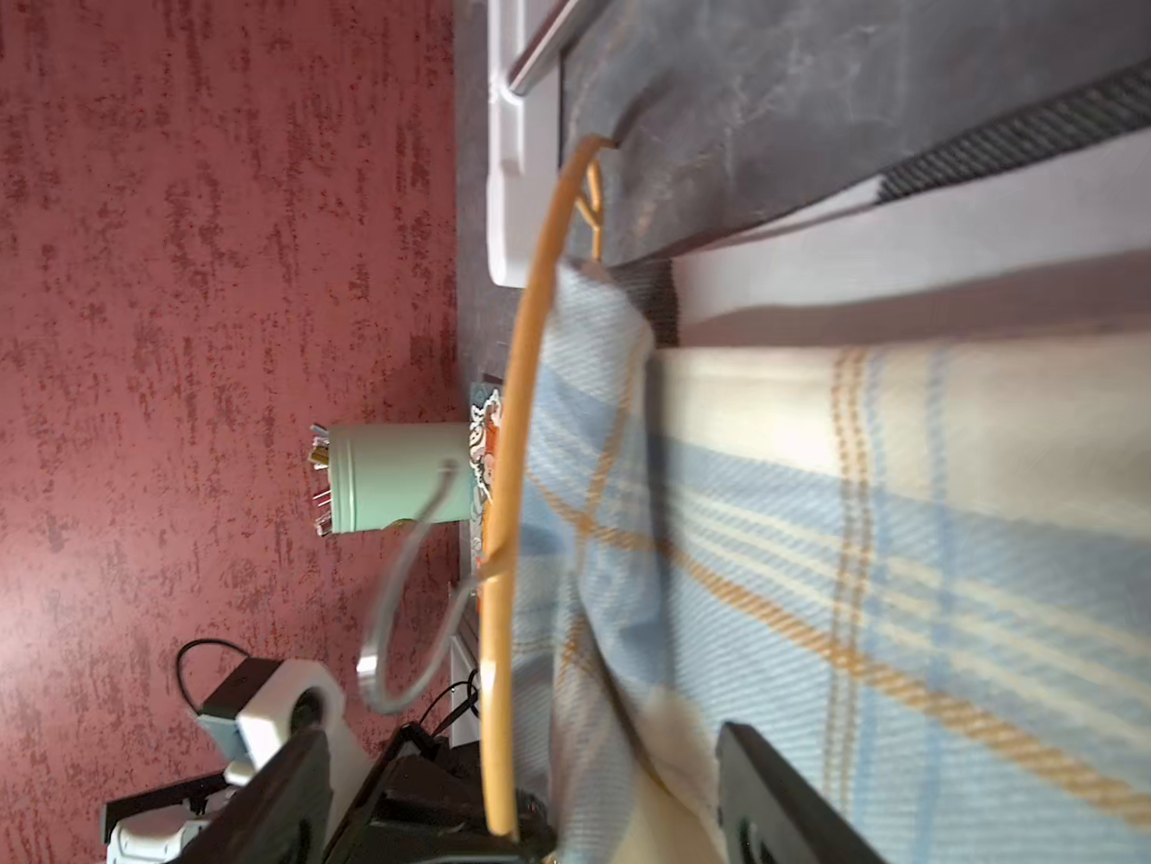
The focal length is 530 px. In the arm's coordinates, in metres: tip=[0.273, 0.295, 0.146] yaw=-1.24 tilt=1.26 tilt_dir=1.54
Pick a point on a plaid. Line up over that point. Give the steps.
Plaid: at (933, 558)
Spot straight below the gripper: (918, 668)
Offset right in the picture: about 0.001 m
Offset up in the picture: about 0.026 m
Picture right, in the arm's axes = (cos(yaw), sin(yaw)) = (cos(-1.24), sin(-1.24)) = (0.325, -0.946)
Picture up, in the arm's axes = (-sin(yaw), cos(yaw)) = (0.946, 0.325)
Move = offset right * picture right + offset up * picture up = 0.001 * (0.325, -0.946) + 0.026 * (0.946, 0.325) = (0.025, 0.008) m
New position = tip + move = (0.273, 0.295) + (0.025, 0.008) = (0.298, 0.303) m
Distance to move = sqrt(0.025^2 + 0.008^2) = 0.026 m
Lined up before the move (within 0.02 m)? 0.026 >= 0.02, so no
